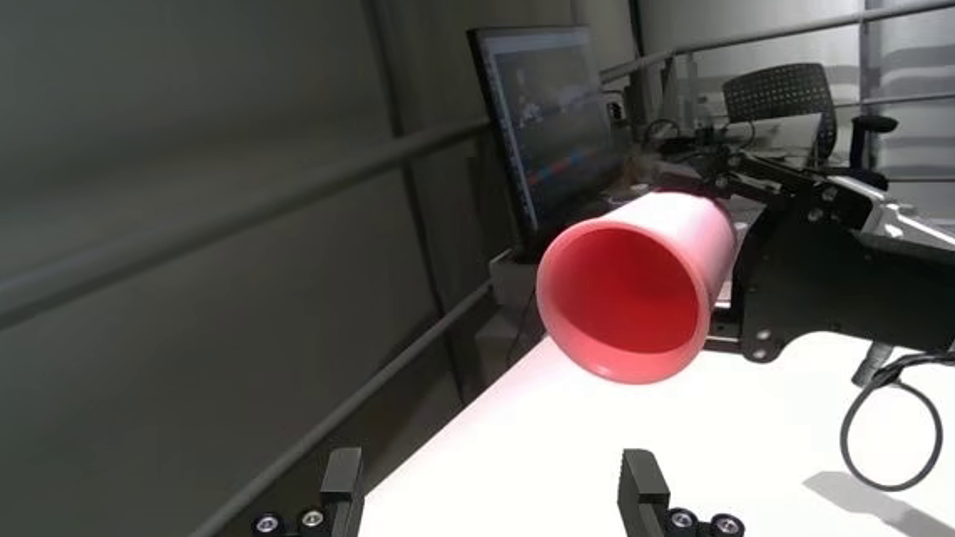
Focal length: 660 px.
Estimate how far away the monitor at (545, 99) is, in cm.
123.8
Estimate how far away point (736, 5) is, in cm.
284.3
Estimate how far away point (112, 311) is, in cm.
87.9
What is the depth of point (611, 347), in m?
0.272
